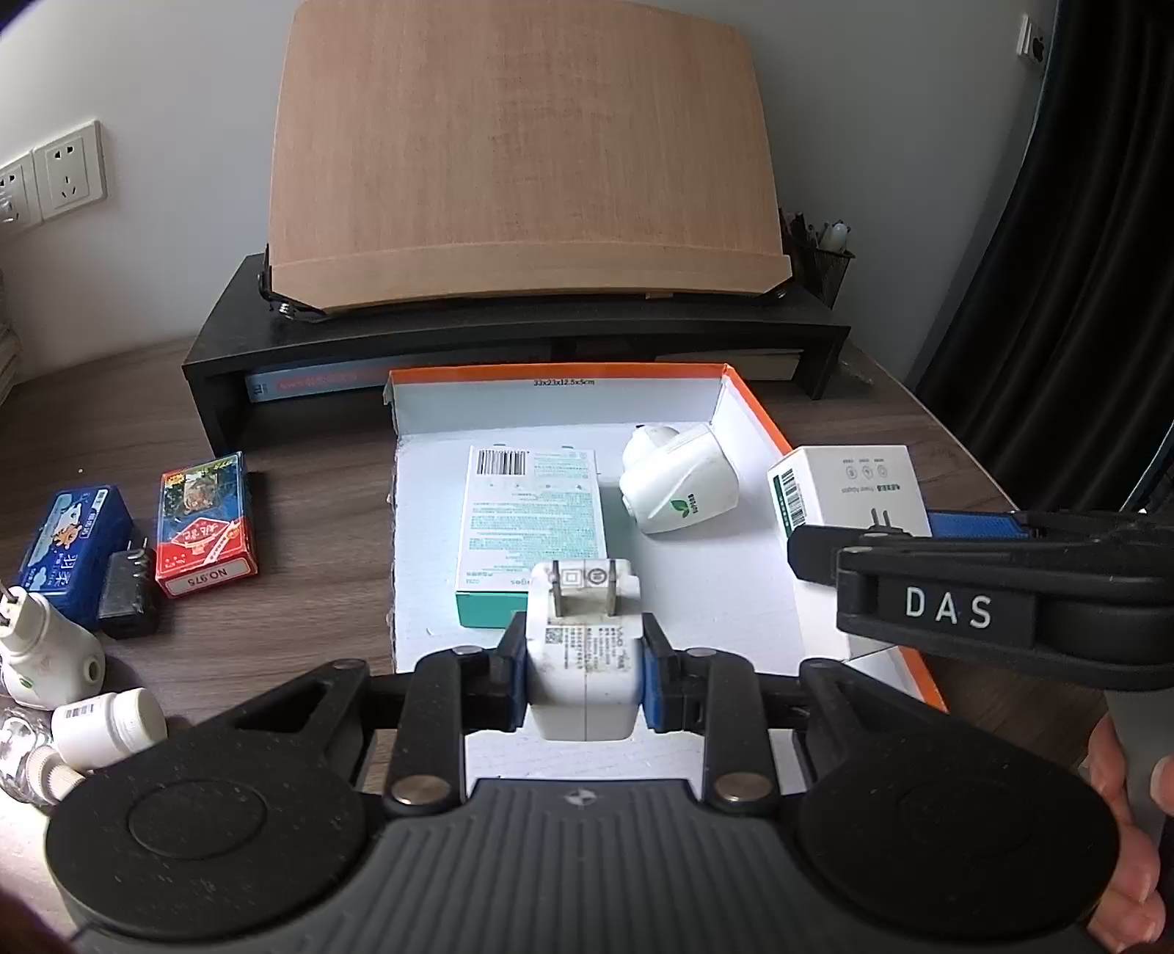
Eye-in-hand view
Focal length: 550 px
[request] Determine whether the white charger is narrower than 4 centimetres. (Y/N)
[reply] Y
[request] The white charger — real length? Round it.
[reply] 4 centimetres
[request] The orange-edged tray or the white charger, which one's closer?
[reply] The white charger
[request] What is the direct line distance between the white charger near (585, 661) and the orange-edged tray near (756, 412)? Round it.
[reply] 26 centimetres
